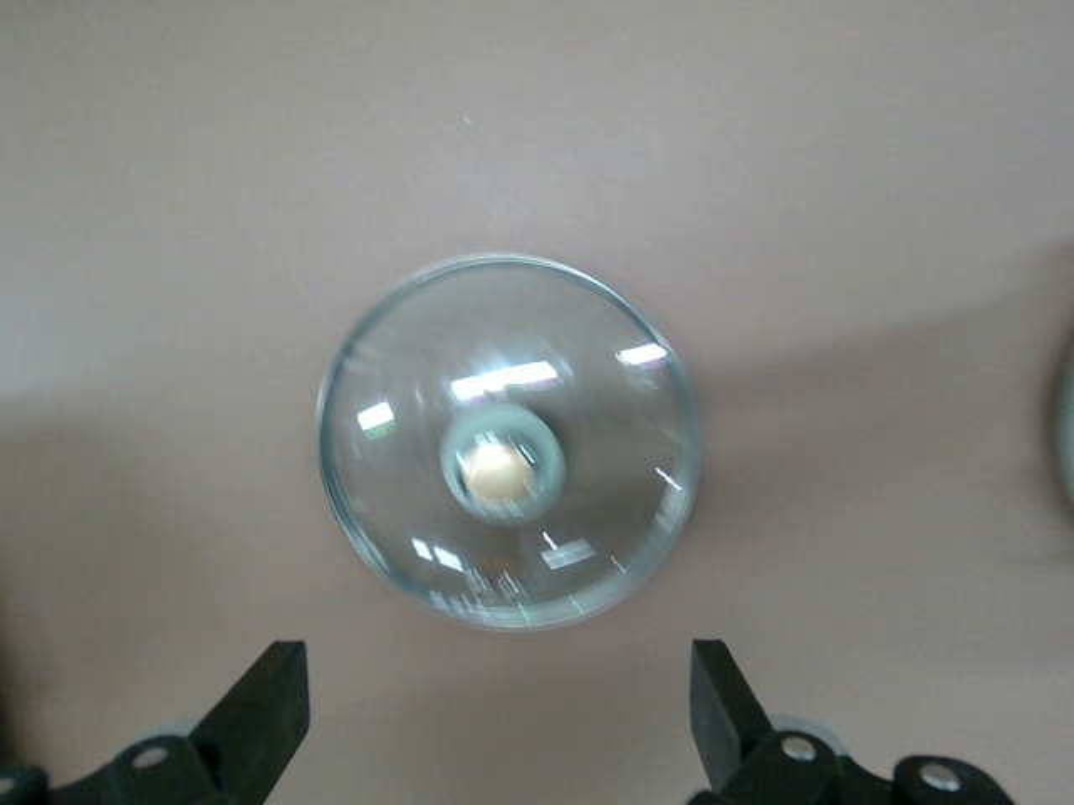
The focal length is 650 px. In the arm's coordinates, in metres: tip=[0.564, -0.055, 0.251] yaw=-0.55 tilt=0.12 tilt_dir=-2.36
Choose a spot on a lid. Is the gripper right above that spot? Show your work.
Lid: at (507, 440)
Going straight down, the gripper lands at: (536, 431)
Gap right in the image ≈ -0.017 m
Gap up in the image ≈ -0.002 m
Image right, in the arm's axes = (cos(yaw), sin(yaw)) = (cos(-0.55), sin(-0.55)) = (0.853, -0.523)
Image up, in the arm's axes = (-sin(yaw), cos(yaw)) = (0.523, 0.853)
Move = gap right × image right + gap up × image up = -0.017 × (0.853, -0.523) + (-0.002) × (0.523, 0.853) = (-0.016, 0.007) m
Goal = tip + move = (0.564, -0.055) + (-0.016, 0.007) = (0.548, -0.048) m
Length of the move = √((-0.016)² + 0.007²) = 0.017 m
Lined up (within 0.02 m)? 0.017 < 0.02, so yes
